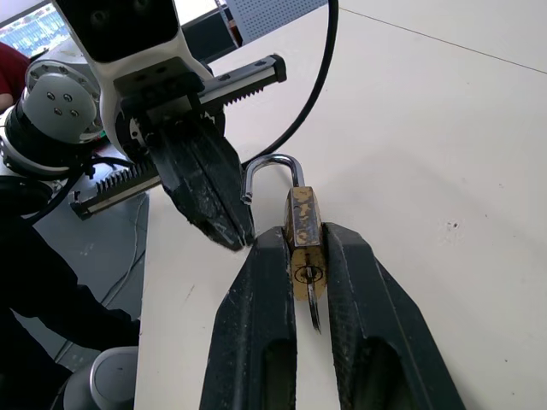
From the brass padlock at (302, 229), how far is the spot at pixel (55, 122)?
Close to 21.2 centimetres.

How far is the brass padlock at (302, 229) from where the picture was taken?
Roughly 9.2 centimetres.

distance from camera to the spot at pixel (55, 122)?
Looks like 22.4 centimetres.

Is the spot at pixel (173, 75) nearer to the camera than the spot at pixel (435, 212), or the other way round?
It looks like the spot at pixel (173, 75) is nearer.

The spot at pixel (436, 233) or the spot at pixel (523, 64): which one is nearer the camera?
The nearer one is the spot at pixel (436, 233).

